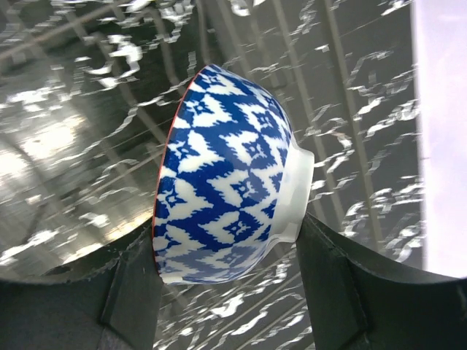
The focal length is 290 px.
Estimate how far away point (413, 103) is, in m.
0.383
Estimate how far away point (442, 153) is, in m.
0.401
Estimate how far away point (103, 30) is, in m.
0.219
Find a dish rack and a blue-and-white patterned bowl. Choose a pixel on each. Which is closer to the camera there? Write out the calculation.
Dish rack: pixel (87, 109), depth ≈ 23.2 cm
Blue-and-white patterned bowl: pixel (226, 175), depth ≈ 10.2 cm
Comparison: 10.2 < 23.2
Closer to the camera: blue-and-white patterned bowl
